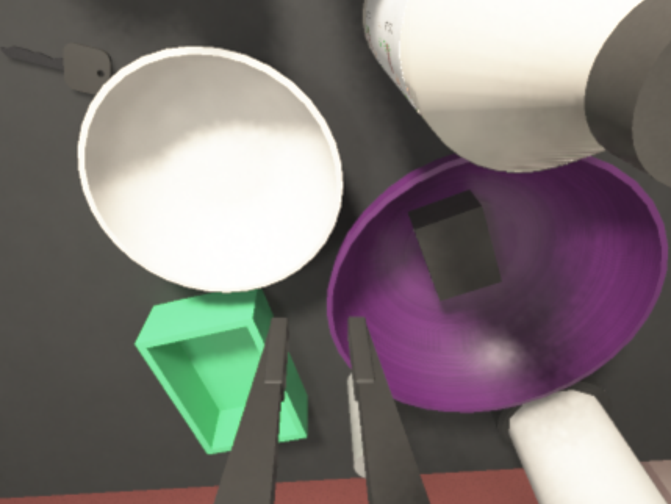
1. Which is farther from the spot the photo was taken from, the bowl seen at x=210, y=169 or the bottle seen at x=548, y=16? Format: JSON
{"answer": "bowl"}
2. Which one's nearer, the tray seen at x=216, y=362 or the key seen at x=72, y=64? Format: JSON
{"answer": "key"}
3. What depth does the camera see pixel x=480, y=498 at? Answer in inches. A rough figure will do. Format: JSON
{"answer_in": 77}
